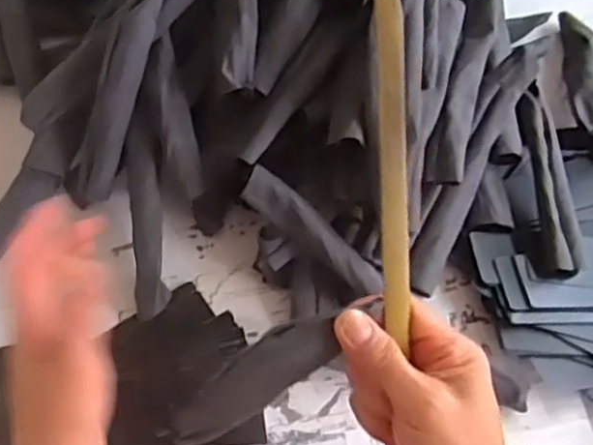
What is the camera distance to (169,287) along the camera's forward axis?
0.534 m

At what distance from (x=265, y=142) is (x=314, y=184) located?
51mm

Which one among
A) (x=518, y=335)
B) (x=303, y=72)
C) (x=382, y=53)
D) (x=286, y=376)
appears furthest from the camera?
(x=518, y=335)

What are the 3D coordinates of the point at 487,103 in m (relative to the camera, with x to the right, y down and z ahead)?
(0.153, -0.098, 0.563)

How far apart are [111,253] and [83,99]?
0.132 metres

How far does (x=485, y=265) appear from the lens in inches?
22.56

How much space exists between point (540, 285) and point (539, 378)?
7.3 cm

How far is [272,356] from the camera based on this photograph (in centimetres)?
37.3

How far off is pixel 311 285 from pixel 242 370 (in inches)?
6.53

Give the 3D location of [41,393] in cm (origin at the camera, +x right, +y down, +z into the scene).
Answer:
(-12.9, 8.6, 32.0)

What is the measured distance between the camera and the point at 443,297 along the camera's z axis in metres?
0.576

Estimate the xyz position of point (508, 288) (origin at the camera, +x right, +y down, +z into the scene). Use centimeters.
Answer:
(16.6, 5.1, 56.4)

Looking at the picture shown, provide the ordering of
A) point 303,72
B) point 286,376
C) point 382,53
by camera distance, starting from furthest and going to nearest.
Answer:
point 303,72 > point 286,376 > point 382,53

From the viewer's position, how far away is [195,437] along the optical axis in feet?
1.292

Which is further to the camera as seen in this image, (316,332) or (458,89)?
(458,89)

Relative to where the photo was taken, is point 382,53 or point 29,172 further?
point 29,172

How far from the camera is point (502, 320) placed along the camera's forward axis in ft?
1.834

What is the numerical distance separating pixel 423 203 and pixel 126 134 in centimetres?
24.4

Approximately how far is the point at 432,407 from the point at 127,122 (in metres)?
0.306

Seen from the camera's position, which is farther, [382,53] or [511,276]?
[511,276]

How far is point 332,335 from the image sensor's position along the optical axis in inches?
14.39

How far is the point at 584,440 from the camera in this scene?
55.2 cm

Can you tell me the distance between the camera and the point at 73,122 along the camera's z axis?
0.514 meters
